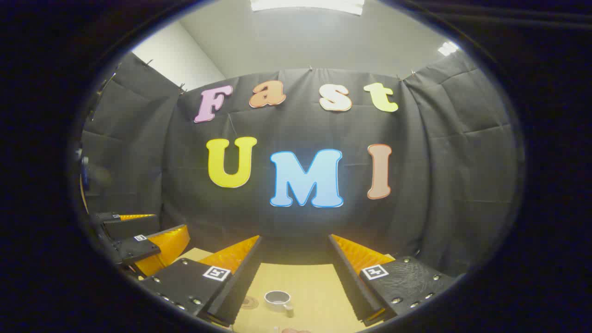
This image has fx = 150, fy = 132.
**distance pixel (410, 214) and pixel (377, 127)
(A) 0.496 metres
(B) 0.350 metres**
(A)

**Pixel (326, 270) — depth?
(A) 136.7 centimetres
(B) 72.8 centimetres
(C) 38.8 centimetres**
(C)

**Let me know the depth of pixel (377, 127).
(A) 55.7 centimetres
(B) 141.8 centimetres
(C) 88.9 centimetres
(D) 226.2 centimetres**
(A)

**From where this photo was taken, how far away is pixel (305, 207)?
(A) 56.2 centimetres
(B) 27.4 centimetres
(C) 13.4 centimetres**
(A)

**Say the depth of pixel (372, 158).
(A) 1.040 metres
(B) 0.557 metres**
(B)

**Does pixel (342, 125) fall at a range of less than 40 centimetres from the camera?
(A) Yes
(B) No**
(B)

